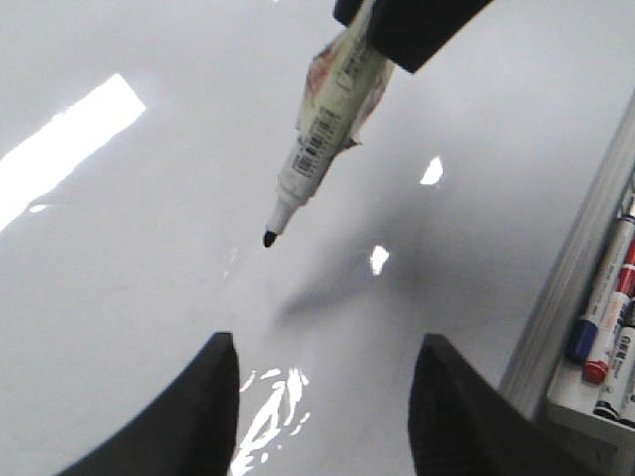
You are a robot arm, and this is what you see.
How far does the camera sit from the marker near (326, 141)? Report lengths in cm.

Approximately 18.6 cm.

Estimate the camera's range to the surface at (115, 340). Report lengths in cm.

Approximately 21.5 cm.

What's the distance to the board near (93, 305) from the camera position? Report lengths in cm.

About 21.7 cm.

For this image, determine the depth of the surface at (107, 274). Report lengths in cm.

Estimated at 22.3 cm.

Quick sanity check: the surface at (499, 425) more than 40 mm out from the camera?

yes

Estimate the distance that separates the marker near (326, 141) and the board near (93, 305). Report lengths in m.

Roughly 0.107 m.

